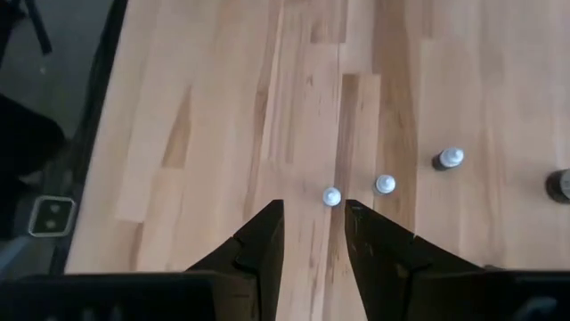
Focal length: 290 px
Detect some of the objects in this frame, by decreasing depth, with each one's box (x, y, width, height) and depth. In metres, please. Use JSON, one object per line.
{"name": "small white bottle", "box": [323, 187, 19, 20], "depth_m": 0.282}
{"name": "small white bottle", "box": [375, 175, 21, 19], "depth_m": 0.277}
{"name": "black bottle with white cap", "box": [432, 147, 32, 24], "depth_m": 0.274}

